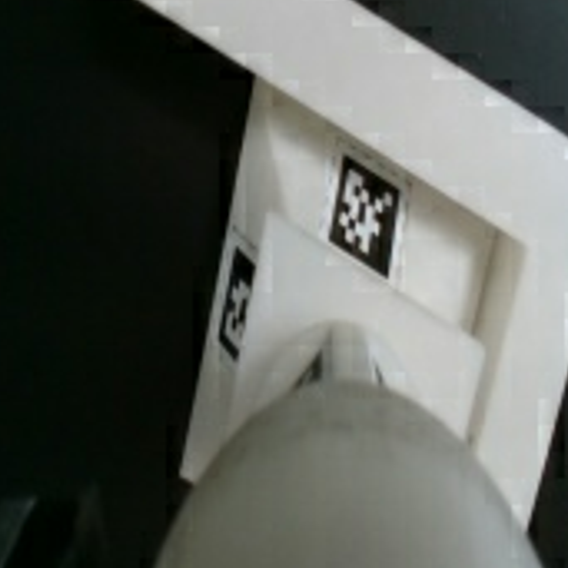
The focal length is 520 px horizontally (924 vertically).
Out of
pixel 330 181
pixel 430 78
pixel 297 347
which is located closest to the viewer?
pixel 297 347

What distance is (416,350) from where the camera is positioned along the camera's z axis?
126mm

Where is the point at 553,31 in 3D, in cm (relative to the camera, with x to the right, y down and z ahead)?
(9.1, -4.8, 17.4)

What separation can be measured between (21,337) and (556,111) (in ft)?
0.648

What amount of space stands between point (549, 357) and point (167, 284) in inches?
5.07

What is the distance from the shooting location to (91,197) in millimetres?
192

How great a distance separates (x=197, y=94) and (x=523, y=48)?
0.113 metres

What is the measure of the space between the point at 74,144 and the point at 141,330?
0.144 ft

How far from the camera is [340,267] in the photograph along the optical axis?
0.412 feet

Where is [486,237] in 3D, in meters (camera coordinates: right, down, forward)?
(0.067, -0.009, 0.171)

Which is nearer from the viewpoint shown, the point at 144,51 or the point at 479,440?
the point at 479,440

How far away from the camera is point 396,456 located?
60 mm

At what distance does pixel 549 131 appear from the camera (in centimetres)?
15.0

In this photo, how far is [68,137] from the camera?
190 mm

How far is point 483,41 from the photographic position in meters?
0.177

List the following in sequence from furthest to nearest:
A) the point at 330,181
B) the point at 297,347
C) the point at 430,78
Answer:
the point at 330,181
the point at 430,78
the point at 297,347

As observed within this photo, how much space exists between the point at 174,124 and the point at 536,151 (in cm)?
11.9

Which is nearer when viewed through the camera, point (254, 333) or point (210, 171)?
point (254, 333)

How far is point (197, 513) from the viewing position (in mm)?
66

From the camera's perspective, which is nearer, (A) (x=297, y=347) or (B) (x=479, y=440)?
(A) (x=297, y=347)

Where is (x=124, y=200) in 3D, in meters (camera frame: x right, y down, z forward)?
(-0.057, -0.017, 0.191)

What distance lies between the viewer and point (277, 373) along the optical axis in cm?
12.8

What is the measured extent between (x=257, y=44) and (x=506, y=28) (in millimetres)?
87
